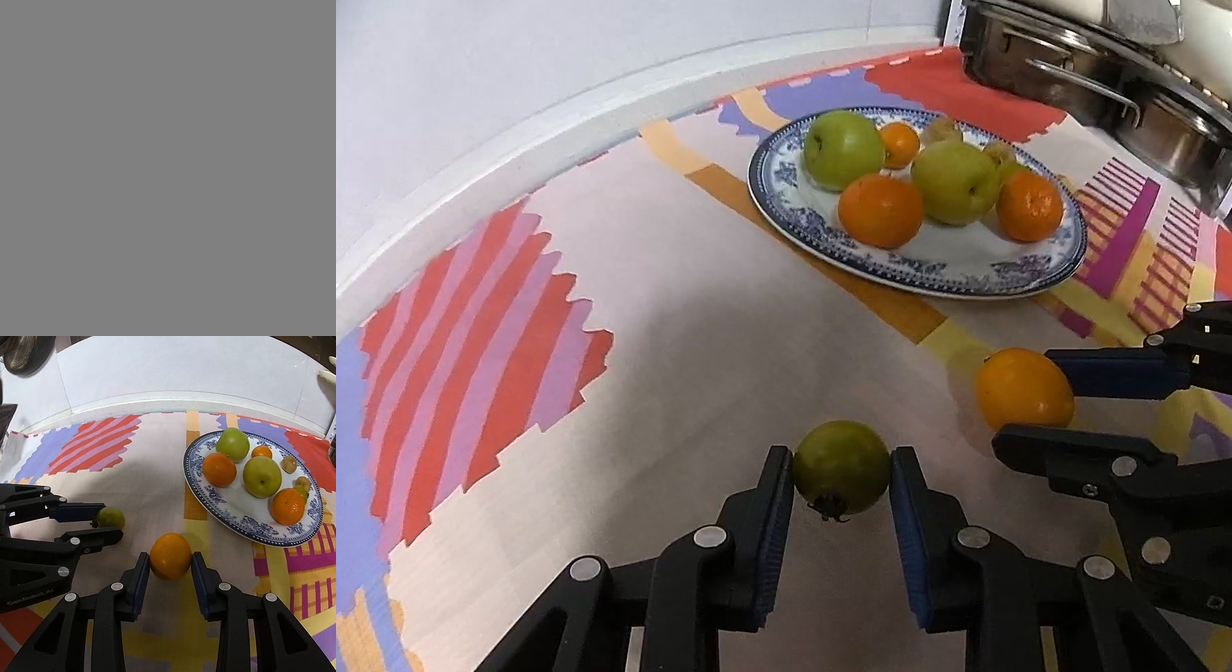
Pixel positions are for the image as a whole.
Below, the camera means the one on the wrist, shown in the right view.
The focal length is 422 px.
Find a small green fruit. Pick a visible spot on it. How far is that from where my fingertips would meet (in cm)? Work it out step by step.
Where the fingertips would meet: pixel (839, 461), depth: about 13.1 cm
Small green fruit: pixel (840, 466), depth: about 11.1 cm
Forward = object depth - fingertip depth = 11.1 - 13.1 = -2.0 cm
Right of the fingertips: about 0.0 cm
Down from the fingertips: about -0.4 cm
Distance = sqrt(forward^2 + right^2 + down^2) = sqrt((-2.0)^2 + 0.0^2 + (-0.4)^2) = 2.0 cm
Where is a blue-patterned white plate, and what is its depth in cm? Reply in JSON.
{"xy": [1024, 278], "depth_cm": 19.6}
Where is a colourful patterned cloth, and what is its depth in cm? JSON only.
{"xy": [503, 333], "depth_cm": 16.9}
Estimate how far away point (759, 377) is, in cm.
16.7
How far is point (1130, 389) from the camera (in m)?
0.123
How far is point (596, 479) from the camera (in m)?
0.135
